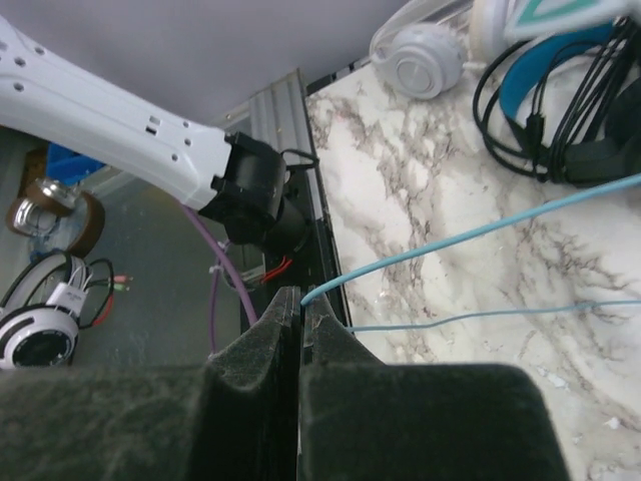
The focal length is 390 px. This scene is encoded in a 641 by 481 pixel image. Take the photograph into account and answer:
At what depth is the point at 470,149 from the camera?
419mm

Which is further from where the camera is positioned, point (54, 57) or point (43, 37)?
point (43, 37)

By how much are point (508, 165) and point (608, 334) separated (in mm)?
169

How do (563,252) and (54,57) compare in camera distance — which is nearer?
(54,57)

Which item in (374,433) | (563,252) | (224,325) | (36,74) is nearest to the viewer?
(374,433)

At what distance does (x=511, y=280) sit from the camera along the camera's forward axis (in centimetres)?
34.5

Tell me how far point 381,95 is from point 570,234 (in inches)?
11.42

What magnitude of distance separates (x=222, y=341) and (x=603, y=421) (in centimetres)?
36.9

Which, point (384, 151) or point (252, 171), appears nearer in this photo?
point (252, 171)

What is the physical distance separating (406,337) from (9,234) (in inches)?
31.53

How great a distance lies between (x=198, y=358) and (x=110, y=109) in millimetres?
296

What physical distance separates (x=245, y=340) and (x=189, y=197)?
0.28 metres

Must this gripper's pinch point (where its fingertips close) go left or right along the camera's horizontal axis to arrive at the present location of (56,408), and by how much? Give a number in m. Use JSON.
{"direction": "left", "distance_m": 0.016}

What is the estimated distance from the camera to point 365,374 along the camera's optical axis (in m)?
0.03

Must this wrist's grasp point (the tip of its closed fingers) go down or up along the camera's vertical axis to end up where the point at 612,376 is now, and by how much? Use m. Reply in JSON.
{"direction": "down", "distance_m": 0.078}

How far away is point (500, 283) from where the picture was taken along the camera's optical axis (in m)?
0.35

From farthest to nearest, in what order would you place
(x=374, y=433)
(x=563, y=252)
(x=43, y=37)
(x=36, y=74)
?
(x=43, y=37) → (x=563, y=252) → (x=36, y=74) → (x=374, y=433)

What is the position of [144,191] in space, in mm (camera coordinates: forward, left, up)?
(674, 309, 89)

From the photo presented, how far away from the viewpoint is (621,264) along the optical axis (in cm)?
31.2

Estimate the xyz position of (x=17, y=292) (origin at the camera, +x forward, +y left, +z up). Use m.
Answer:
(0.591, 0.467, -0.074)

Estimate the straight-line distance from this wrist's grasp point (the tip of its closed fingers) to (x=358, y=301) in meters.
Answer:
0.26

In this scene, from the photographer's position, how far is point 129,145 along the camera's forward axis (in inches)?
11.93

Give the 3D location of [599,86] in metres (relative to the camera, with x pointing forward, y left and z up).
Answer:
(0.336, -0.239, 0.136)

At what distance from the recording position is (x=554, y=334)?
12.33 inches

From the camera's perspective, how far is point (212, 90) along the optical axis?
0.62 metres

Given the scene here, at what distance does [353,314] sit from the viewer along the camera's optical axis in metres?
0.40

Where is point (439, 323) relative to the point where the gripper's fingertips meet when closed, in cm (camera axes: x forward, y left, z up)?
(21.0, -11.2, -5.4)
